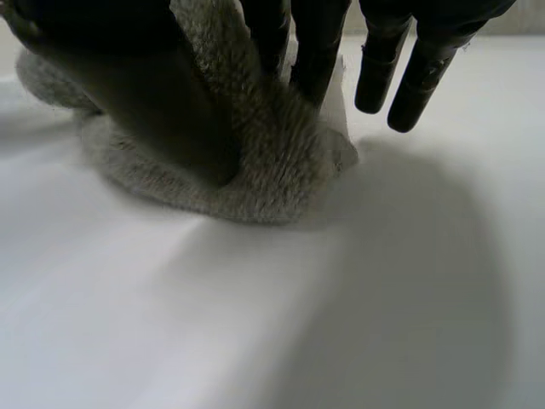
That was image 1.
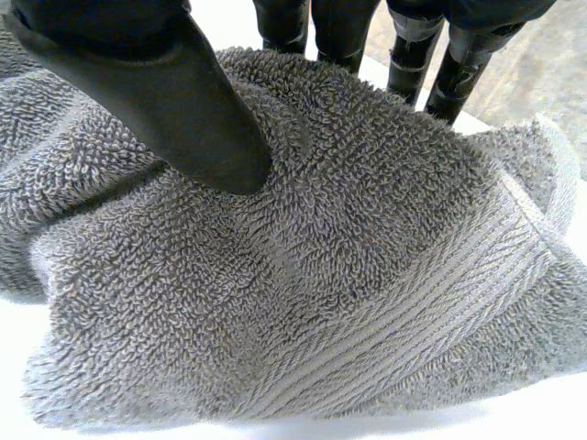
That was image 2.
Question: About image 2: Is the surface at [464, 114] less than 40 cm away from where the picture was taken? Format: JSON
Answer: {"value": false}

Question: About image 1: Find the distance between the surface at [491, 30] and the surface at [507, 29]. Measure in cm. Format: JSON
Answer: {"value_cm": 2}

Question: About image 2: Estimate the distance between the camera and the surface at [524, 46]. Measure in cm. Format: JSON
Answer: {"value_cm": 58}

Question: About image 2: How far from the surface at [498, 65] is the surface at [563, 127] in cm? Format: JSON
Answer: {"value_cm": 15}

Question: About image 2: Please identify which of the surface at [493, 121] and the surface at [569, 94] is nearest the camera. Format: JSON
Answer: {"value": "surface at [569, 94]"}

